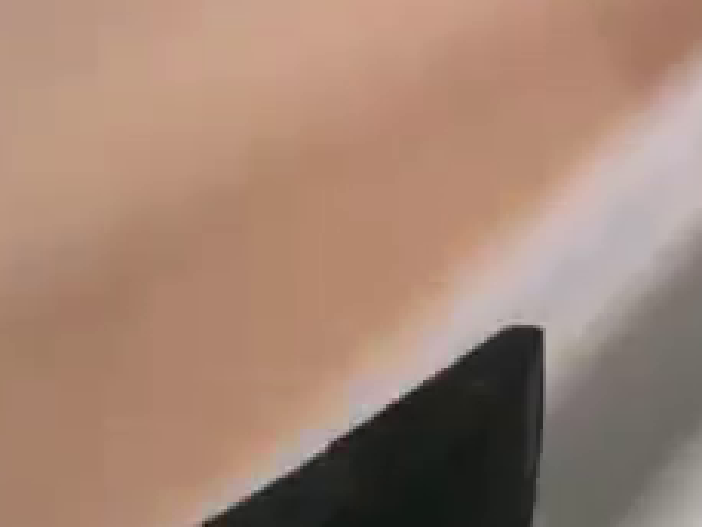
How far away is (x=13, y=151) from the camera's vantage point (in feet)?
0.884

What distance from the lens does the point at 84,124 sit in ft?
0.891

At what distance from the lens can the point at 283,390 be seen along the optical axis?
237mm

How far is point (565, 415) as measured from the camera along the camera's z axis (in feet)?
0.750

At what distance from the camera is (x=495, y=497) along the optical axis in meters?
0.087

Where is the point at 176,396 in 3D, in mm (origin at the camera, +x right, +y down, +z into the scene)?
(-37, 29, 239)

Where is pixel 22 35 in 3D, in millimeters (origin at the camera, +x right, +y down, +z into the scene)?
(-83, -60, 285)

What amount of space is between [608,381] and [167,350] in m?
0.101

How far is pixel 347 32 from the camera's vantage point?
10.97 inches

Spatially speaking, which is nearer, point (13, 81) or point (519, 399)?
point (519, 399)

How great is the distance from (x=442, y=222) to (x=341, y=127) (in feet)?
0.125

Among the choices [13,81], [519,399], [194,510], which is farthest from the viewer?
[13,81]

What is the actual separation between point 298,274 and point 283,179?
2.7 cm

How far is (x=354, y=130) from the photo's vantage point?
266 millimetres

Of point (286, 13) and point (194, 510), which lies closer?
point (194, 510)

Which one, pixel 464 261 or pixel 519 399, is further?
pixel 464 261

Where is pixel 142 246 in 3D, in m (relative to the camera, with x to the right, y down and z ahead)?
(-0.048, -0.004, 0.256)

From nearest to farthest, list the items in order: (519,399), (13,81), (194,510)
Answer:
(519,399), (194,510), (13,81)

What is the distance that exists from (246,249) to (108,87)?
6.0cm

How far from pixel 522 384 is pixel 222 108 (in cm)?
18.9

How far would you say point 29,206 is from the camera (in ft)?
0.860

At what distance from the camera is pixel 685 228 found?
24.5 cm
